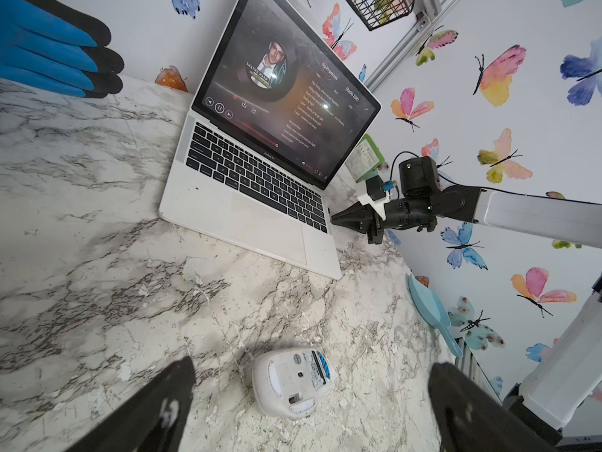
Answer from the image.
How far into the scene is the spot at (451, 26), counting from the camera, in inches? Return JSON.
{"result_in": 25}

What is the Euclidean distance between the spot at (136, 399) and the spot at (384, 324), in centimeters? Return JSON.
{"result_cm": 49}

